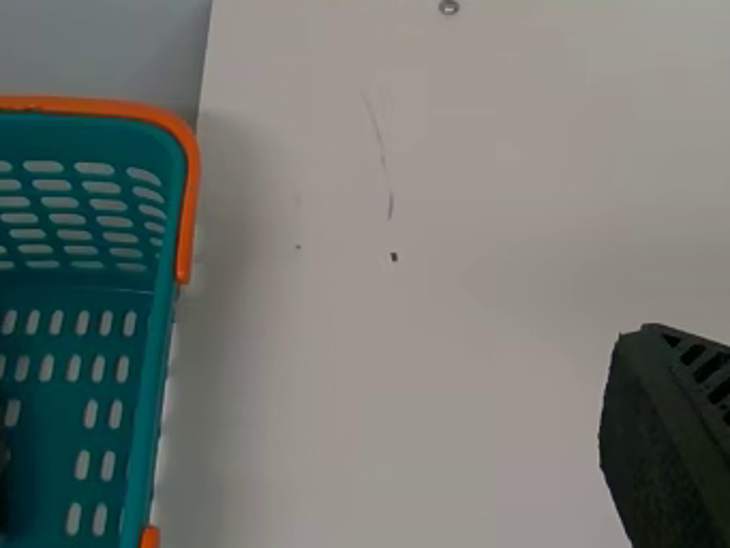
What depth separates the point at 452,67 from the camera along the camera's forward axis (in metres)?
0.572

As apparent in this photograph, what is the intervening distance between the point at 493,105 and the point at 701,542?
49.6cm

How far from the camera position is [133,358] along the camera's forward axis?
62.0cm

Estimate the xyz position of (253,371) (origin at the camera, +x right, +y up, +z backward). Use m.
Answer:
(-0.063, -0.055, -0.472)

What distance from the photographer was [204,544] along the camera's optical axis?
1.403 ft

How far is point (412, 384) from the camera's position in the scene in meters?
0.468

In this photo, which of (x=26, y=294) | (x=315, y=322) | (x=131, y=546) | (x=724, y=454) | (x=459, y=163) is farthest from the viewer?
(x=26, y=294)

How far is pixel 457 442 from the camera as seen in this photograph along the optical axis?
453 mm

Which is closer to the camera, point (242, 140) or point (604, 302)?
point (604, 302)

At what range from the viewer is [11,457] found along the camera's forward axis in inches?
23.04

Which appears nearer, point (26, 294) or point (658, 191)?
point (658, 191)

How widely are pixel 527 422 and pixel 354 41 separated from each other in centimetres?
28.9

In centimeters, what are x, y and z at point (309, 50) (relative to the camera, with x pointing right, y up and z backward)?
(-3.9, 15.5, -57.9)

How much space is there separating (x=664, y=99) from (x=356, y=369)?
28.2cm

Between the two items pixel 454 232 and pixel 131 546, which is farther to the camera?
pixel 454 232

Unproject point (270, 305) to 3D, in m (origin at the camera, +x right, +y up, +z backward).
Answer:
(-0.055, -0.018, -0.491)

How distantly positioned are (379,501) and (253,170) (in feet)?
0.732

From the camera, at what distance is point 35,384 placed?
61.0 centimetres

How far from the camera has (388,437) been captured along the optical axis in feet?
1.490

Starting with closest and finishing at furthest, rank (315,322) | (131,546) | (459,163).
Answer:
(131,546) → (315,322) → (459,163)

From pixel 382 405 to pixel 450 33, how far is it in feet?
0.906

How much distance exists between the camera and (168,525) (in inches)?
17.03

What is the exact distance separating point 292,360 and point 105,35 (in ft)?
1.110
